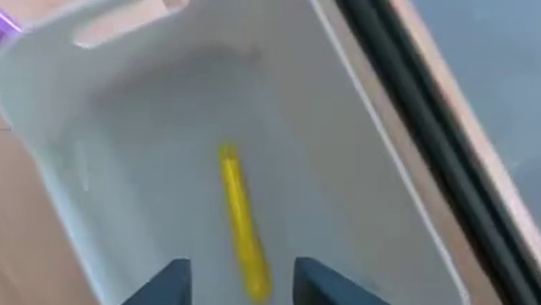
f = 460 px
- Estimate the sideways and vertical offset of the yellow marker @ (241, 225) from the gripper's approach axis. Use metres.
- right by 0.010 metres / down by 0.049 metres
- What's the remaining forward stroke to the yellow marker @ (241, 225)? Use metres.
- approximately 0.138 metres
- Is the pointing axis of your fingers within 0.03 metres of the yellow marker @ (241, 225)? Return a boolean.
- false
